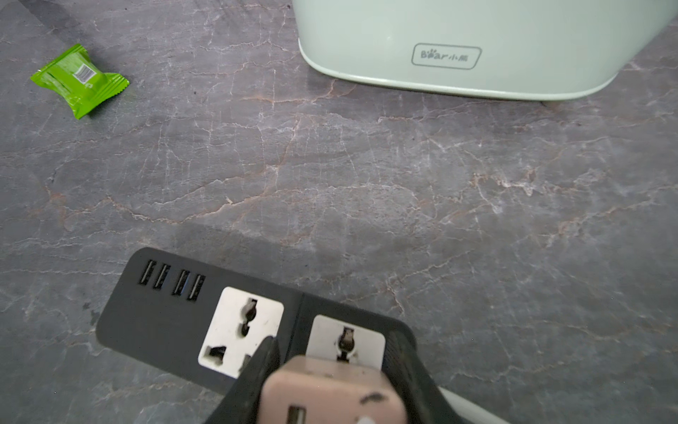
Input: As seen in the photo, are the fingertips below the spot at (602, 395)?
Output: No.
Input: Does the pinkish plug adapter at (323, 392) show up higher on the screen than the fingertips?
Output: No.
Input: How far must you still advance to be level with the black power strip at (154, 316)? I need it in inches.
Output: Something like 0.9 inches.
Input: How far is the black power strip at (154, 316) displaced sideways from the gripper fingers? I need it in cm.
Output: From here, 9.1 centimetres left.
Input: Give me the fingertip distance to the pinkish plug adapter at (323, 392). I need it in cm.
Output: The fingertips are 3.2 centimetres from the pinkish plug adapter at (323, 392).
